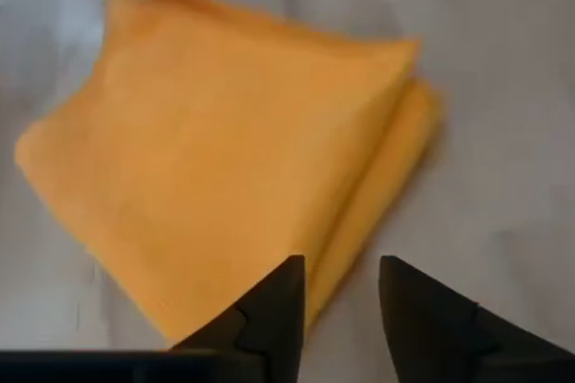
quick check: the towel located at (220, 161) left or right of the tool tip left
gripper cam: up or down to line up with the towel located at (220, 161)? up
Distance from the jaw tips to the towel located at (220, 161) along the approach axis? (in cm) 8.3
